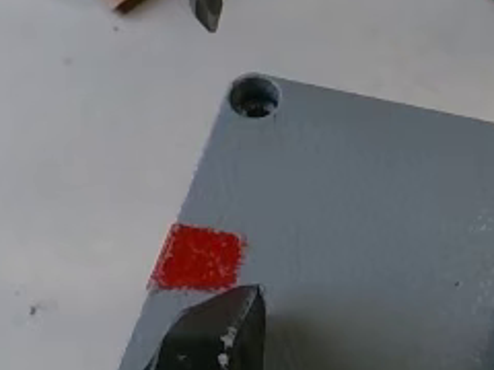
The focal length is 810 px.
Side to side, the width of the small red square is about 11 millimetres.
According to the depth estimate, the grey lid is 104 millimetres from the camera.
